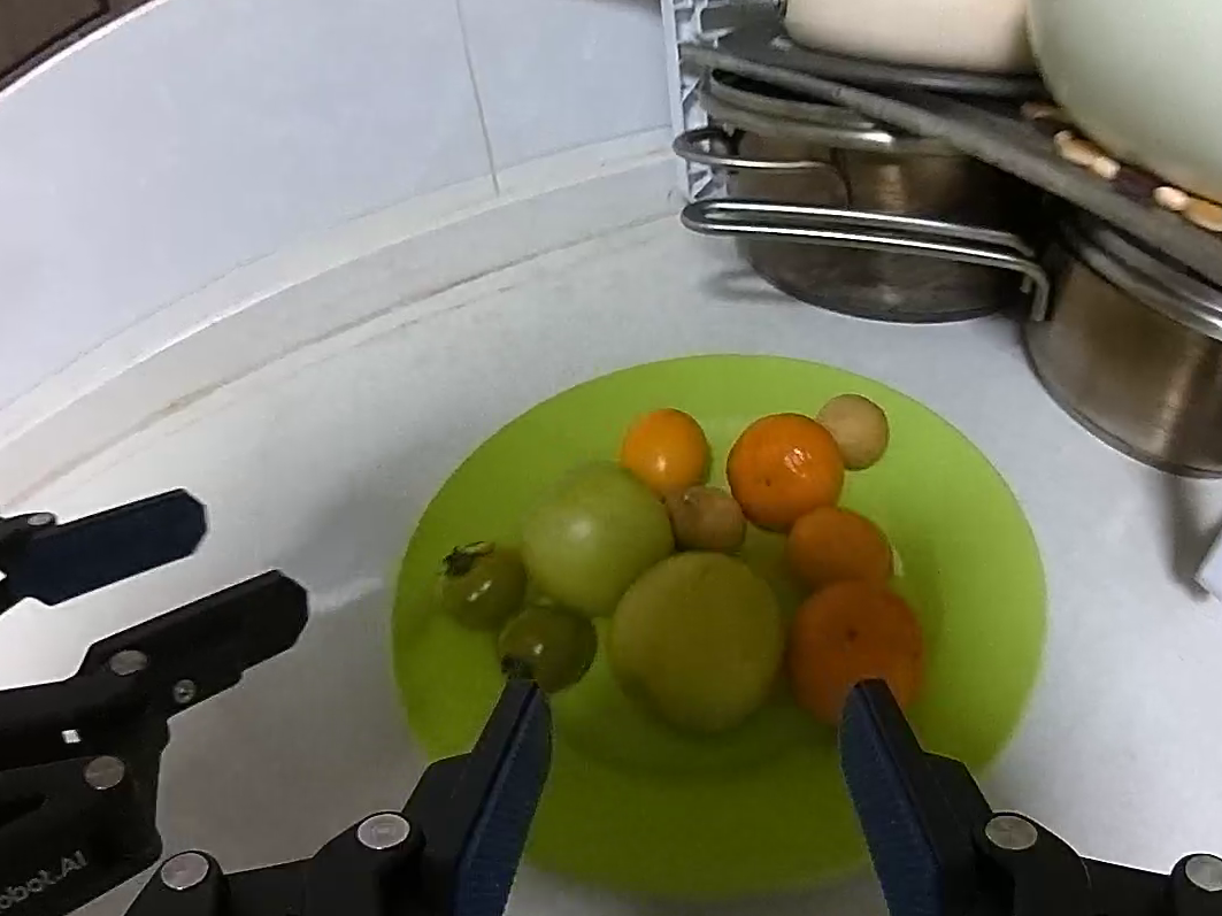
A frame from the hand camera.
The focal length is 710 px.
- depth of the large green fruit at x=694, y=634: 18.3 cm
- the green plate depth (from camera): 18.2 cm
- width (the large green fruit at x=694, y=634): 4.7 cm
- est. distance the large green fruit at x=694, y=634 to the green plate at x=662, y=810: 5.1 cm
